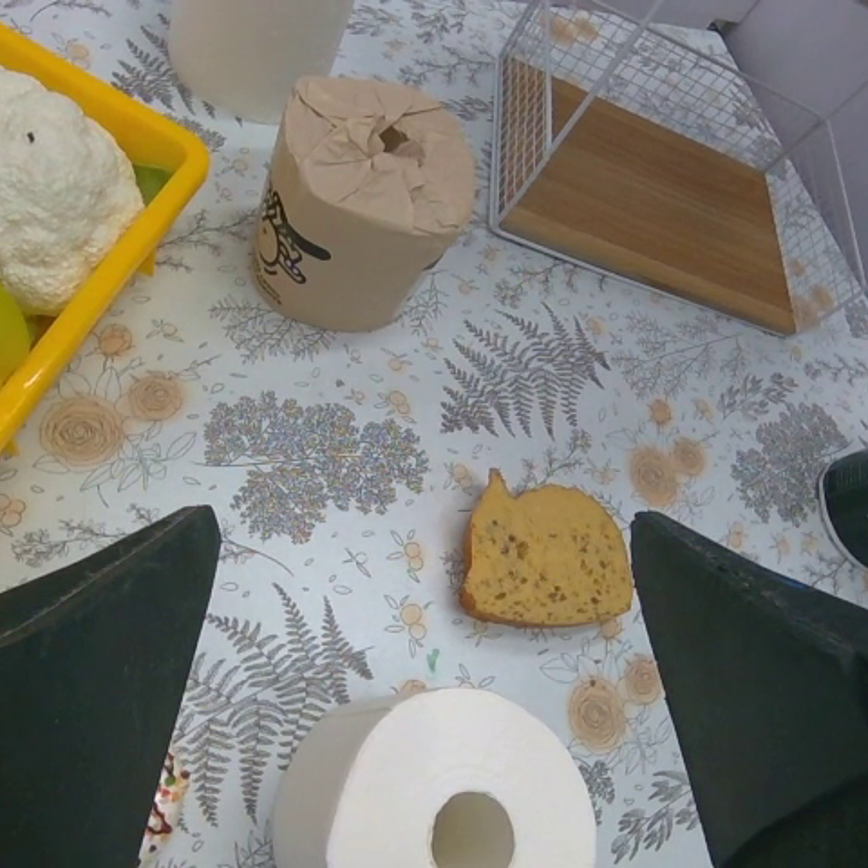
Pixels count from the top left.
Input: Pushing the tan roll near <367, 198> in a straight line until it touches the cauliflower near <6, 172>: which way does the tan roll near <367, 198> travel in the camera's view, left or right?
Output: left
Input: Counting the cauliflower and the white roll near <436, 778>, how many lie further right in the image than the white roll near <436, 778>: one or none?
Output: none
Input: If this picture were rotated 90 degrees clockwise, which of the white roll near <436, 778> or the cauliflower would be further left?
Output: the white roll
